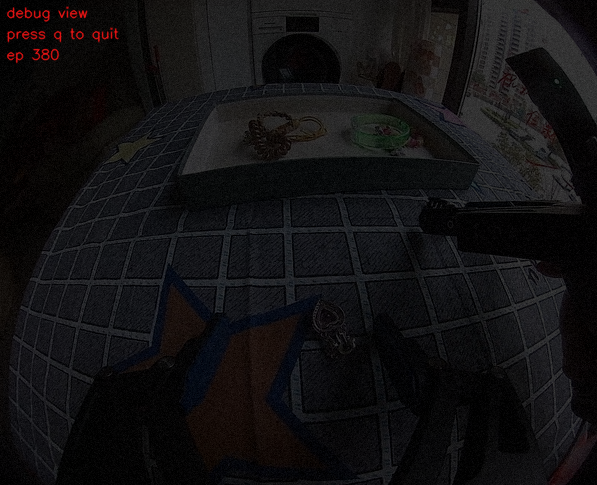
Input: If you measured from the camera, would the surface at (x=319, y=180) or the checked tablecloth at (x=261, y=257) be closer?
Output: The checked tablecloth at (x=261, y=257).
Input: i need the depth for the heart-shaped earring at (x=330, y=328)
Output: About 11.5 centimetres.
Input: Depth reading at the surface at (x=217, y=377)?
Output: About 10.3 centimetres.
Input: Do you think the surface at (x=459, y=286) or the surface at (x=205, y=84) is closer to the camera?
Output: The surface at (x=459, y=286).
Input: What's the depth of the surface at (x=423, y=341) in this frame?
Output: About 11.3 centimetres.
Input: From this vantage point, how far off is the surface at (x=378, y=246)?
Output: About 15.3 centimetres.
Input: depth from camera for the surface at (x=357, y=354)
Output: About 11.2 centimetres.
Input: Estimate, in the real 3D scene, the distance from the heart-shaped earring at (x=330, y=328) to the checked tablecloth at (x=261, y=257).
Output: About 6.4 centimetres.
